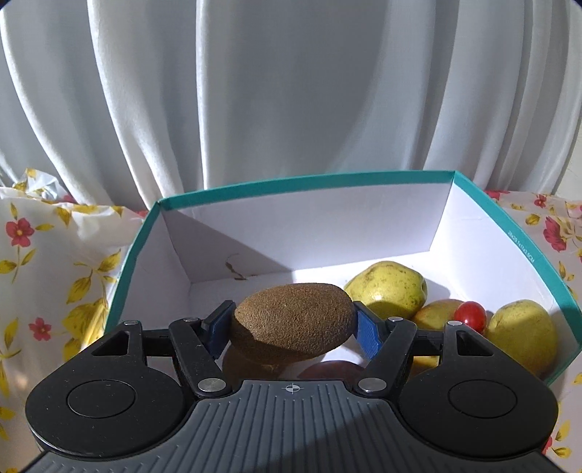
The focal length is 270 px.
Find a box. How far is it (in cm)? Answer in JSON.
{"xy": [524, 247], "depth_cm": 15.4}
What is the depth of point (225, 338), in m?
0.119
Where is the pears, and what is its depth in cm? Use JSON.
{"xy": [386, 287], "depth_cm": 19.7}
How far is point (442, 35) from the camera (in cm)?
24.7
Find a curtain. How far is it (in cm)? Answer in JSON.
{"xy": [291, 91], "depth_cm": 29.7}
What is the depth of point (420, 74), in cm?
28.5
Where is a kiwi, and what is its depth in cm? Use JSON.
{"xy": [293, 322], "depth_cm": 11.9}
